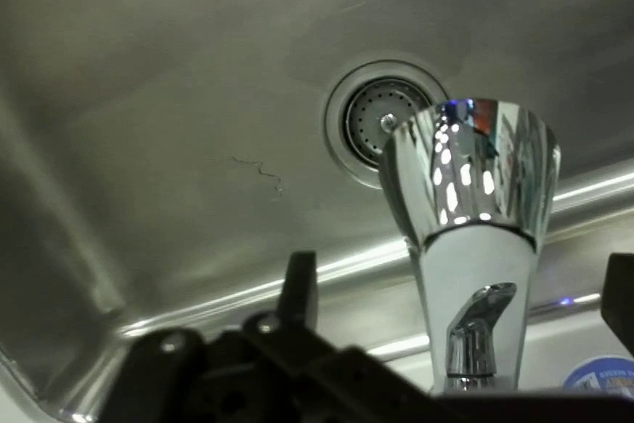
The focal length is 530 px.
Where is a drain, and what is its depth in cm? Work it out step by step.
Position in the image: (388, 89)
Edges: (337, 162), (412, 64)
Apparent size = sqrt((412 - 337)**2 + (162 - 64)**2) = 123 px
Actual size ~ 11.0 cm
Depth = focal length * actual size / apparent size = 530 * 11.0 / 123 = 47.4 cm
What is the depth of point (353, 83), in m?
0.464
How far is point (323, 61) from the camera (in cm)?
45.7
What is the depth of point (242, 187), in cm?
51.3
